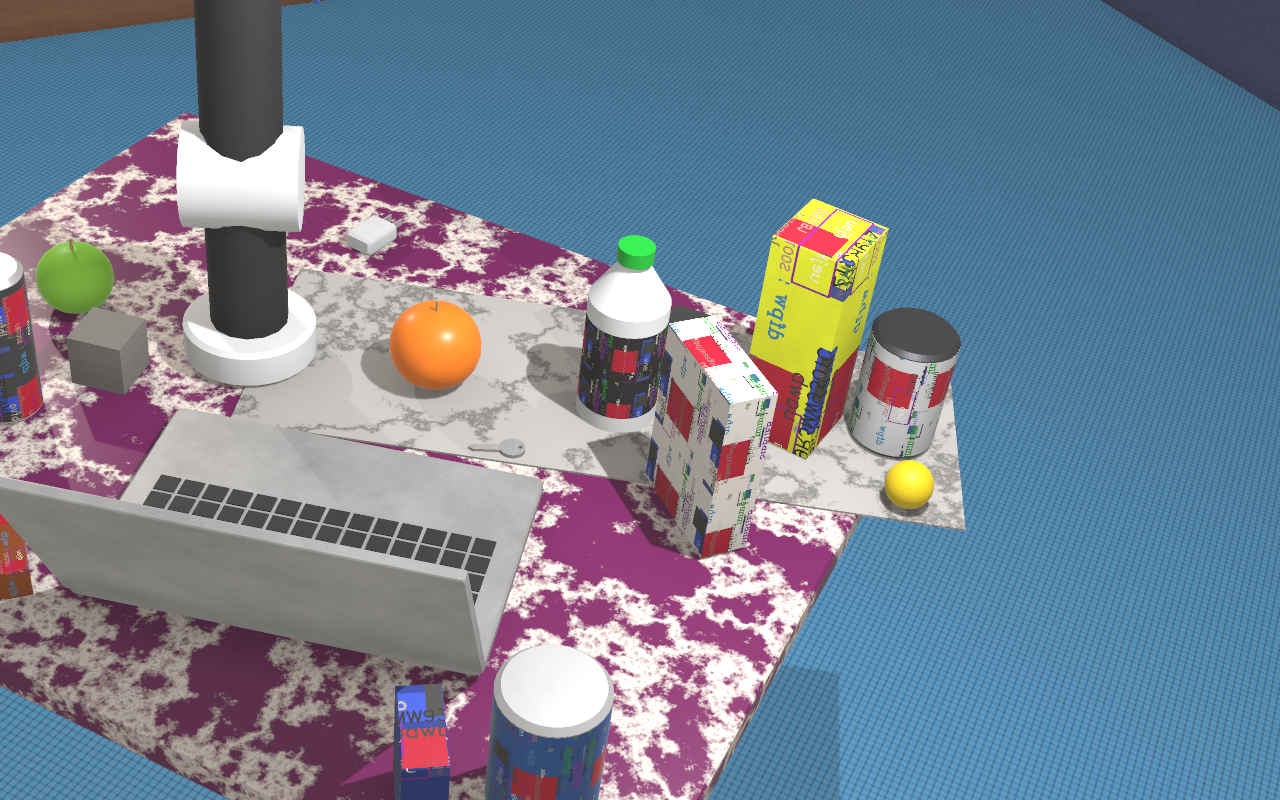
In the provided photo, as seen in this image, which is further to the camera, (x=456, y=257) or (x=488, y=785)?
(x=456, y=257)

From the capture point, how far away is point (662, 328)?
1.289 metres

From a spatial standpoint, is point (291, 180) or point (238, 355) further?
point (238, 355)

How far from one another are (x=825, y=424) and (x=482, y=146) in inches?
81.96

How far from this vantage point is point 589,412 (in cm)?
133.6

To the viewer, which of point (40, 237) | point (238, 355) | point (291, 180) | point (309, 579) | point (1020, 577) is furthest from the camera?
point (1020, 577)

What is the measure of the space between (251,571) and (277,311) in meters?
0.369

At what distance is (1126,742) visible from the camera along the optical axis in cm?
222.8

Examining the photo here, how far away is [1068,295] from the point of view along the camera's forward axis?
3110 mm

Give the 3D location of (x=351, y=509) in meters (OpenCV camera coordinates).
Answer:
(-0.220, 0.083, 1.215)

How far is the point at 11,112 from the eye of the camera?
10.473ft

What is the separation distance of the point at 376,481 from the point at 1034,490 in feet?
5.369

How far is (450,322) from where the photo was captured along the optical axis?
1.317 m

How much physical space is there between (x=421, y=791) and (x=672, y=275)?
2110mm

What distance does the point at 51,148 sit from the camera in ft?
10.189

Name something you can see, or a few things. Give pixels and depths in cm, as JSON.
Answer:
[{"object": "laptop", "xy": [288, 567], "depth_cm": 98.4}, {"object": "block", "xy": [108, 350], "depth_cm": 128.1}]

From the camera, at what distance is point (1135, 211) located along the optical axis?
339.8 cm

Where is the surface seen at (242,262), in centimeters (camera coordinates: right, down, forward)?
(-31.8, -11.0, 127.5)
